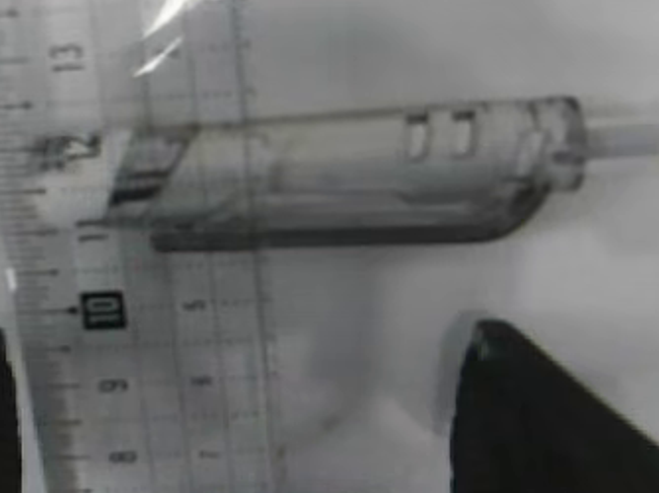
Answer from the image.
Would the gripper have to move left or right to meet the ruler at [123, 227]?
left
